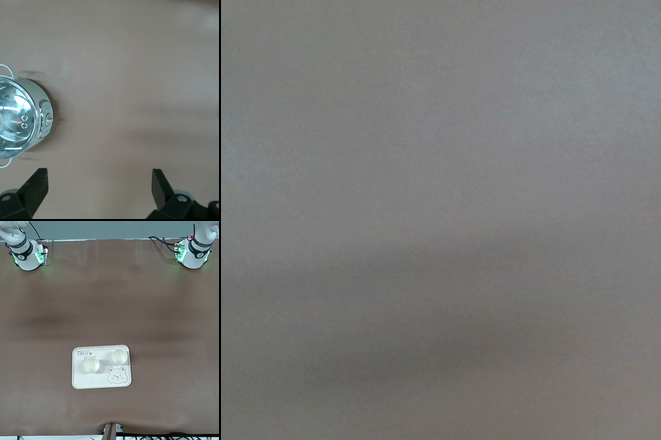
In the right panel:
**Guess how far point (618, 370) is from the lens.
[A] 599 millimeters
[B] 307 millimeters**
A

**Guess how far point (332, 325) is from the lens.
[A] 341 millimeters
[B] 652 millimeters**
B

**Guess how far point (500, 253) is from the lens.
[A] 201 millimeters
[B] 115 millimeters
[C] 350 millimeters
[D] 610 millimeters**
D

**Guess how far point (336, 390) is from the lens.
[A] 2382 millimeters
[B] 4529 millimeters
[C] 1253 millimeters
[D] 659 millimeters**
D

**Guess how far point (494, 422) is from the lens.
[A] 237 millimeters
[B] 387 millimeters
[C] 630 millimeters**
C

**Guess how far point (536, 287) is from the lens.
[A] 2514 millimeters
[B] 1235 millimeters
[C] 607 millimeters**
C

